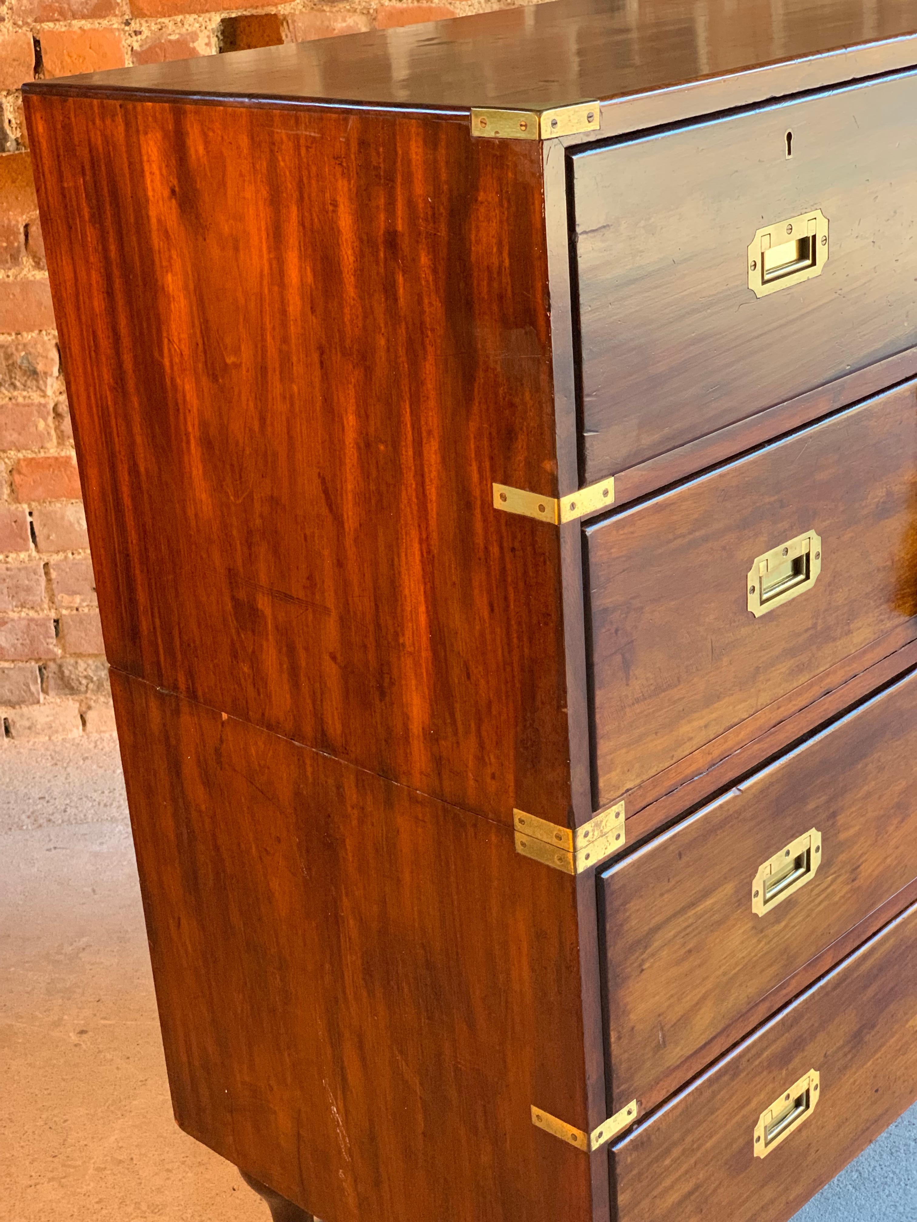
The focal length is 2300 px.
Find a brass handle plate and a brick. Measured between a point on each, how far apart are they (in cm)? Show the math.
Brass handle plate: at (784, 572), depth ~ 195.1 cm
Brick: at (324, 25), depth ~ 300.9 cm
Gap across the image ~ 86.2 cm
Depth gap = 300.9 - 195.1 = 105.8 cm
Straight-line distance = sqrt(gap across the image**2 + depth gap**2) = sqrt(86.2**2 + 105.8**2) = 136.5 cm
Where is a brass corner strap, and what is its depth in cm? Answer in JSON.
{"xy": [536, 122], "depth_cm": 160.3}
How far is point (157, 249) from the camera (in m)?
1.900
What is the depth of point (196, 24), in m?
2.968
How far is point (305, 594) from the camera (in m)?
1.934
